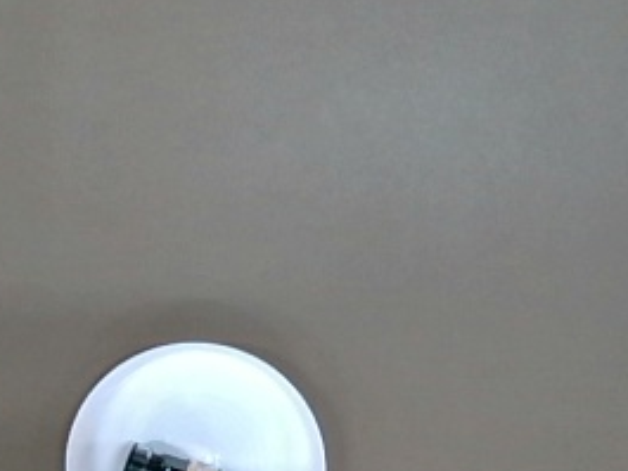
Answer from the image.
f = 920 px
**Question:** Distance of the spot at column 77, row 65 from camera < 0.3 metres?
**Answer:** no

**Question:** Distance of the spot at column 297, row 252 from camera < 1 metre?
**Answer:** yes

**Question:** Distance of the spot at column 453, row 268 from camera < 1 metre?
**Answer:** yes

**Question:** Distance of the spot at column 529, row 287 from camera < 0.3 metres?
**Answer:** no

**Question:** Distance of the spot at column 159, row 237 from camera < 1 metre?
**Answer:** yes

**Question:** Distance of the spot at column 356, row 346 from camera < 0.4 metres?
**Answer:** no

